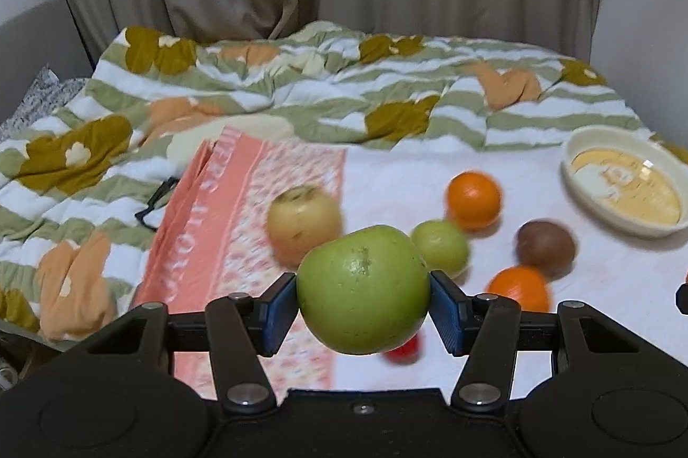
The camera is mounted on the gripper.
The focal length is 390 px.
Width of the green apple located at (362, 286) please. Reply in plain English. Around 4.7 centimetres, I'd say.
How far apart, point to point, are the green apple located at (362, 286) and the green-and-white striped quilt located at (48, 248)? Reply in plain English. approx 81.3 centimetres
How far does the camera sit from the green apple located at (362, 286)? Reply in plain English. Maybe 12.6 centimetres.
